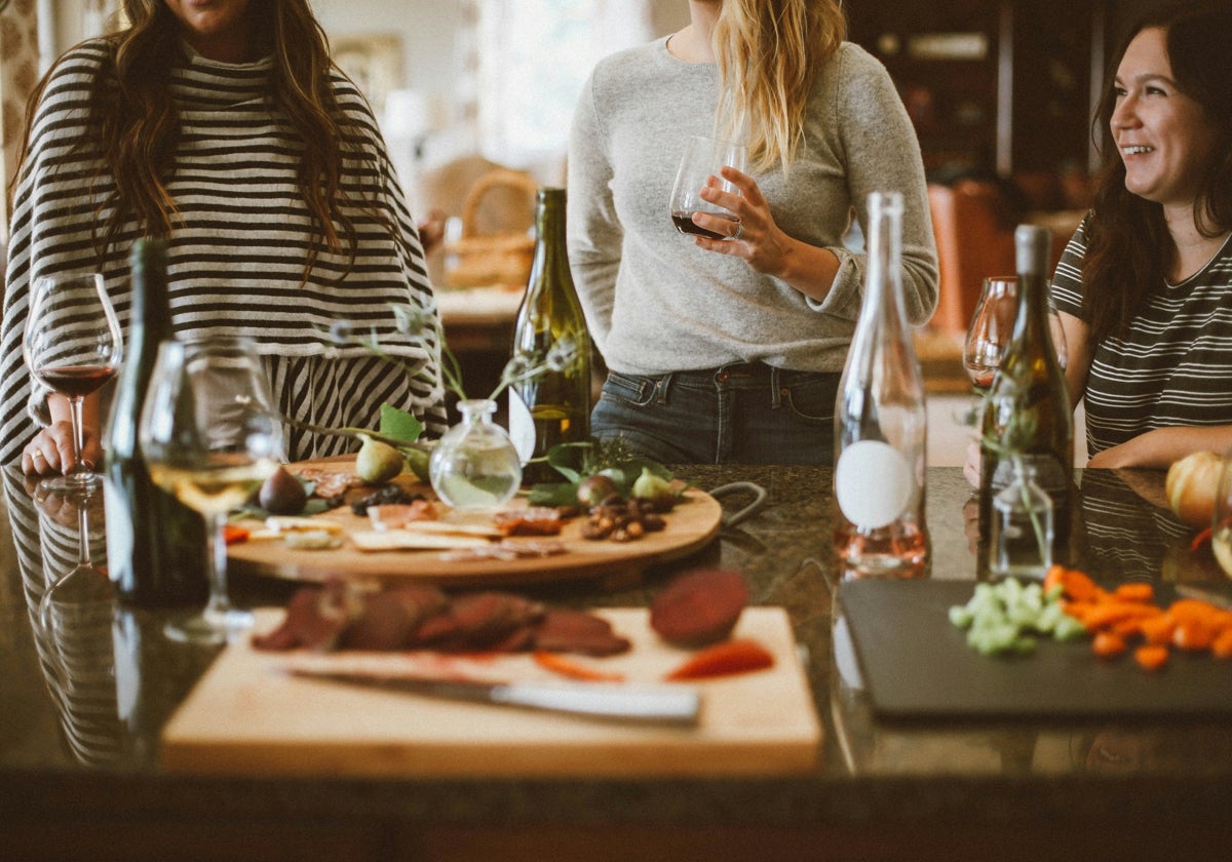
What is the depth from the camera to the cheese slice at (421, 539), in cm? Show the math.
Edges: (351, 542), (487, 539)
True size across the view: about 11.4 cm
Apparent size = sqrt((487 - 351)^2 + (542 - 539)^2) = 136 px
Focal length: about 1160 px
Distance = focal length * true size / apparent size = 1160 * 11.4 / 136 = 97.2 cm
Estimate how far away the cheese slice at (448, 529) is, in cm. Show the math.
Edges: (405, 526), (503, 533)
True size across the view: about 8.6 cm
Apparent size = sqrt((503 - 405)^2 + (533 - 526)^2) = 98 px
Distance = focal length * true size / apparent size = 1160 * 8.6 / 98 = 101.8 cm
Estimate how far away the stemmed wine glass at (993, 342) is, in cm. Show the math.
Edges: (1014, 276), (977, 391)
True size across the view: about 13.2 cm
Apparent size = sqrt((1014 - 977)^2 + (391 - 276)^2) = 121 px
Distance = focal length * true size / apparent size = 1160 * 13.2 / 121 = 126.5 cm
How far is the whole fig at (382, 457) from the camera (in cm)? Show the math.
Edges: (369, 436), (369, 485)
True size across the view: about 5.2 cm
Apparent size = 485 - 436 = 49 px
Distance = focal length * true size / apparent size = 1160 * 5.2 / 49 = 123.1 cm
